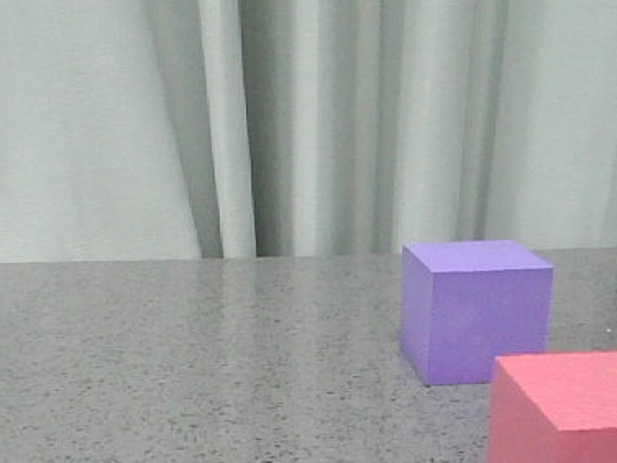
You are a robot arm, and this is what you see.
In reality, the purple cube is 3 inches wide.
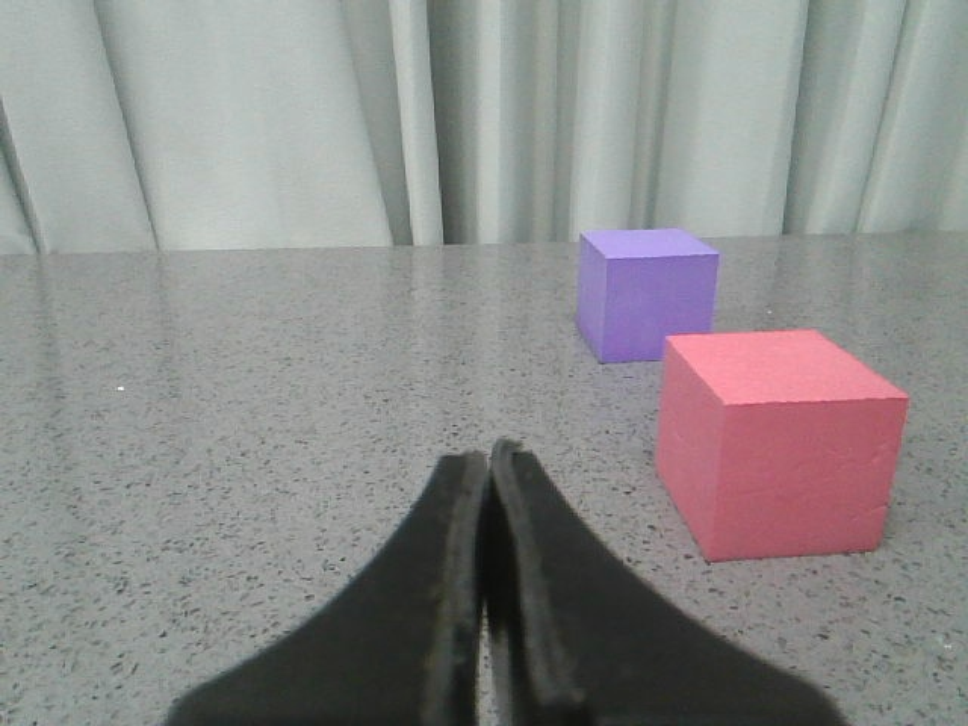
In reality, the pink-red block is 3 inches wide.
